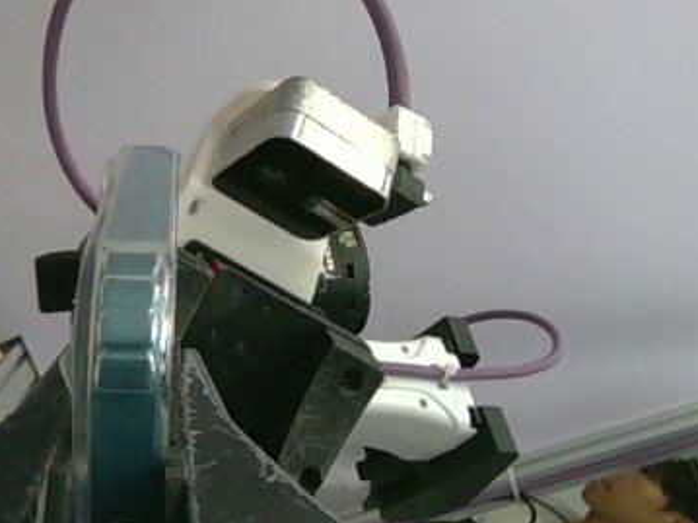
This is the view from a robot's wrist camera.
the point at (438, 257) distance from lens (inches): 32.2
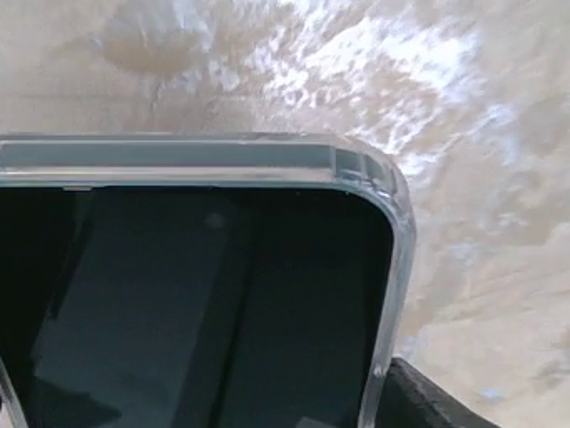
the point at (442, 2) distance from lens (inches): 7.7
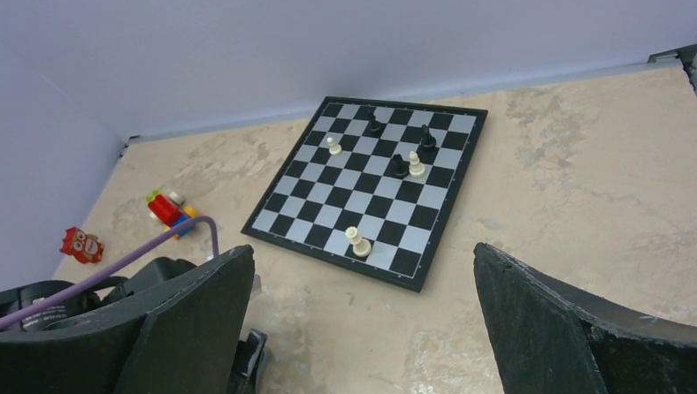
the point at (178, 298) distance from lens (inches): 3.6
